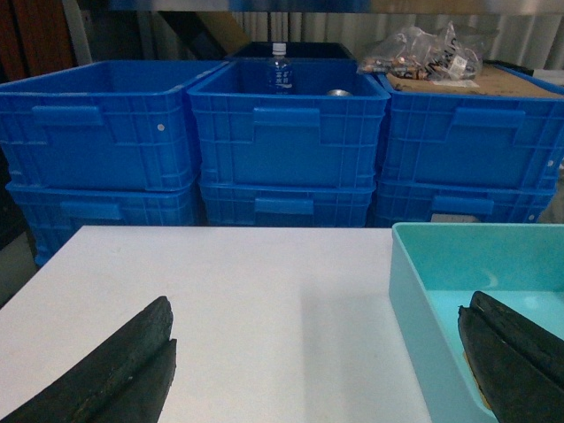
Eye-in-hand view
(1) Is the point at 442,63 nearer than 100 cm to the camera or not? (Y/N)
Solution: Y.
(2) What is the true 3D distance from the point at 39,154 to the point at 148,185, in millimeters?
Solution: 177 mm.
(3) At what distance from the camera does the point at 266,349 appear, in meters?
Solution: 0.389 m.
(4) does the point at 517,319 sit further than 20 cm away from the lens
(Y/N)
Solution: N.
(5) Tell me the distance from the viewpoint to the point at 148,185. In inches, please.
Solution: 23.5 in.
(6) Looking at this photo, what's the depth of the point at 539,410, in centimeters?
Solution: 7.0 cm.
